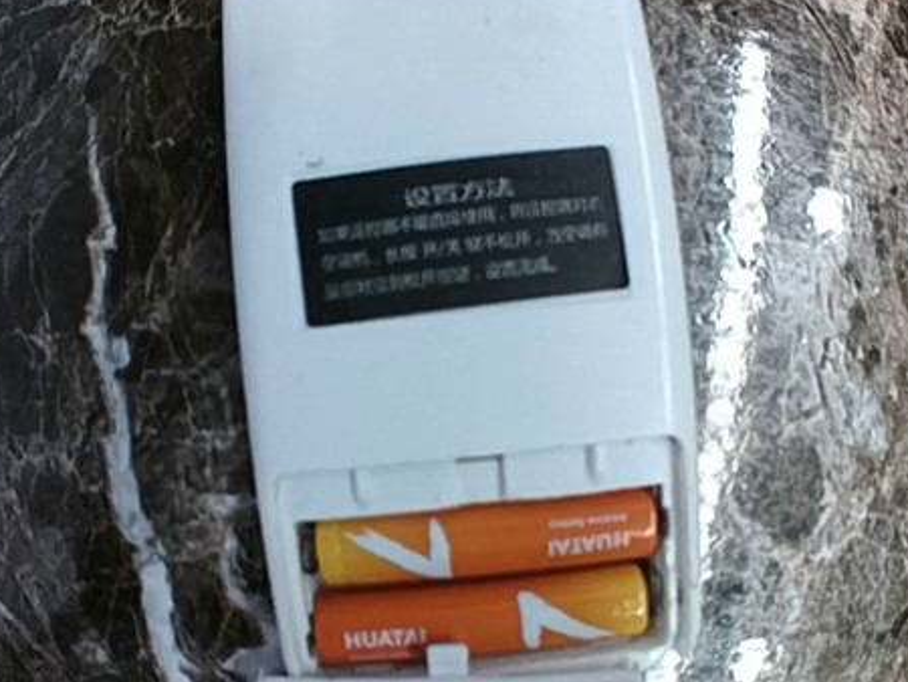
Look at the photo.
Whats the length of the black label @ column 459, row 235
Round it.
~4cm.
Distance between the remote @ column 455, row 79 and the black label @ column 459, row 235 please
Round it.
~2cm.
